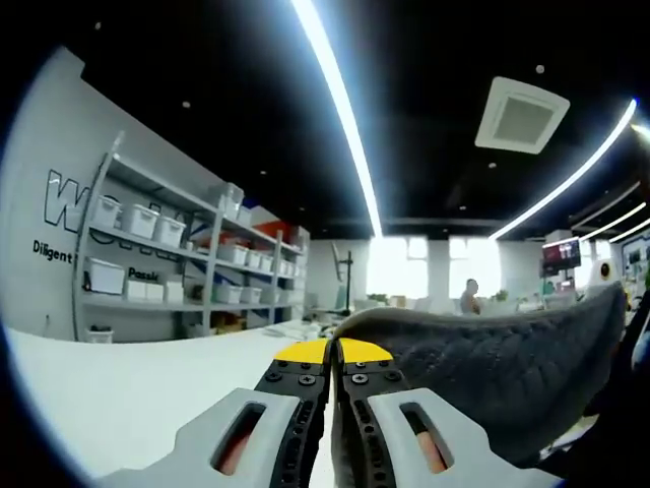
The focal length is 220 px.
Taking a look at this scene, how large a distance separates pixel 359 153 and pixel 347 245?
4213 mm

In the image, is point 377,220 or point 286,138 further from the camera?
point 377,220

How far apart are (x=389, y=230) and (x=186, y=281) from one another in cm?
492.1

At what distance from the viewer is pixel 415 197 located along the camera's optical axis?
11.649 ft

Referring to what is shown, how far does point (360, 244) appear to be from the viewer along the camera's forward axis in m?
6.21

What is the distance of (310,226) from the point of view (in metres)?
5.41

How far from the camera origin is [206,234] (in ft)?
8.83

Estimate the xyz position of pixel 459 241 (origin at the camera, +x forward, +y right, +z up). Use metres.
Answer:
(5.401, 3.775, 0.049)

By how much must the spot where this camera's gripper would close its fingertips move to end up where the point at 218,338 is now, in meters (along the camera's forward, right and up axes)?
(0.792, -0.555, -0.431)

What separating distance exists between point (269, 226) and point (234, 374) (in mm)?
4073

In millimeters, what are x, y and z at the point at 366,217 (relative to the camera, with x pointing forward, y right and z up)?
(4617, 814, 566)

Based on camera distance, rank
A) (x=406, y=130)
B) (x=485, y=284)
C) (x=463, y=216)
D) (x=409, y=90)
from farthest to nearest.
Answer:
(x=485, y=284) → (x=463, y=216) → (x=406, y=130) → (x=409, y=90)

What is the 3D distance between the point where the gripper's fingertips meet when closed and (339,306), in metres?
1.97

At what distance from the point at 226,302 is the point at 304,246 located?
2.69 m

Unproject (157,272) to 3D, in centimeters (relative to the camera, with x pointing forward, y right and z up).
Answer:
(193.9, -201.6, -35.2)

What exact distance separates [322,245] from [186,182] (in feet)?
14.01

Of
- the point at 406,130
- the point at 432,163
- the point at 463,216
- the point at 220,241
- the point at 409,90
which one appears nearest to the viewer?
the point at 409,90

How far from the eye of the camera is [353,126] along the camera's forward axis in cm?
183.3

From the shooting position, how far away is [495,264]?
4.83m

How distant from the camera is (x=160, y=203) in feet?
6.33

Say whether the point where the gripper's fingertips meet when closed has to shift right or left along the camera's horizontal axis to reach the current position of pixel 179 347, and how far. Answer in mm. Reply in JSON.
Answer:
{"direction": "left", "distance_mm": 597}

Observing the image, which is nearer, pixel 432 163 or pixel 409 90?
pixel 409 90

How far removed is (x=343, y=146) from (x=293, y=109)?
828 millimetres

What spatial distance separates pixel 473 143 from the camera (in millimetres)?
1908

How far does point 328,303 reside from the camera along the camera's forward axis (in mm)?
5589

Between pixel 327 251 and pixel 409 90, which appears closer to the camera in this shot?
pixel 409 90

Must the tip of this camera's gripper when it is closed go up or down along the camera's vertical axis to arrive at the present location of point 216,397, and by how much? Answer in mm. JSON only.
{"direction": "down", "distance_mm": 338}
